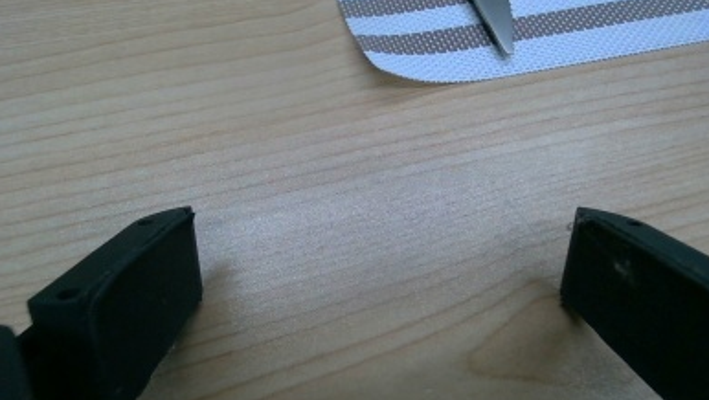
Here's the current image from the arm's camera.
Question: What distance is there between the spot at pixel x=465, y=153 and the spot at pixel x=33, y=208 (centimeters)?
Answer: About 12.3 cm.

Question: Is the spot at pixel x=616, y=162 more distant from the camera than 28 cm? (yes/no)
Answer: No.

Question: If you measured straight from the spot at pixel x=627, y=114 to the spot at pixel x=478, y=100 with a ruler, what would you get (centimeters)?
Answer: About 4.7 cm.

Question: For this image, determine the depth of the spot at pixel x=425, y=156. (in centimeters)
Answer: About 11.8 cm.

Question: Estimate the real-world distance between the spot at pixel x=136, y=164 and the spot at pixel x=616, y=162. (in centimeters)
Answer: About 14.1 cm.

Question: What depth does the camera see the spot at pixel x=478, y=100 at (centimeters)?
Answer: About 12.8 cm.

